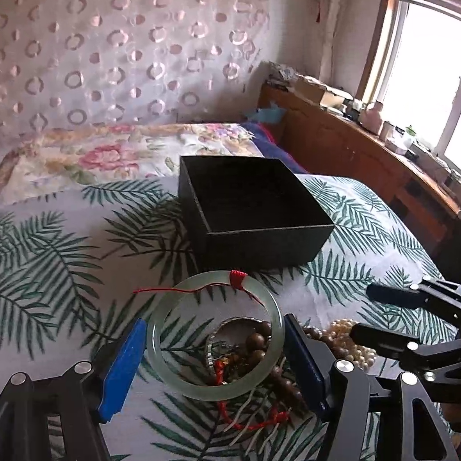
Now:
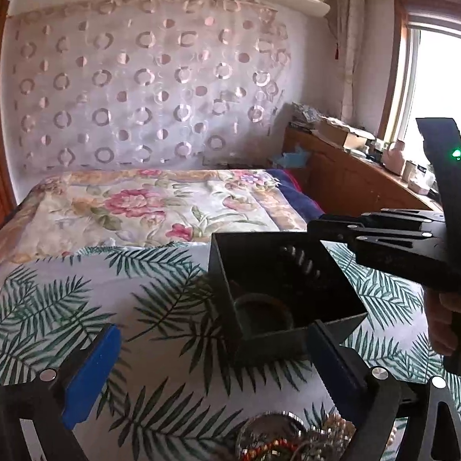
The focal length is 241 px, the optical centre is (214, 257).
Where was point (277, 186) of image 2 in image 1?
[251, 139]
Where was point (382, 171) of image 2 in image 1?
[358, 129]
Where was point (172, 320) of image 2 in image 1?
[142, 238]
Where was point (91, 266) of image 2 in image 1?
[65, 200]
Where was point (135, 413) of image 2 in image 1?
[106, 327]
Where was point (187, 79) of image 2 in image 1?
[161, 38]
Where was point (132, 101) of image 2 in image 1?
[105, 61]
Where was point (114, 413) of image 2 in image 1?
[86, 329]
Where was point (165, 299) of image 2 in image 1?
[136, 221]
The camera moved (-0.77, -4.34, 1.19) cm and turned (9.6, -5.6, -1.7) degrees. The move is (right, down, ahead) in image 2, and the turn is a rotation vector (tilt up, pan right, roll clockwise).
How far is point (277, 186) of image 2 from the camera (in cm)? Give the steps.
In image 1: (251, 139)
Lens distortion: too large to triangulate
Depth ≈ 125.0 cm
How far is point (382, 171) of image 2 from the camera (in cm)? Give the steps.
In image 1: (358, 129)
Lens distortion: too large to triangulate
Depth ≈ 116.1 cm
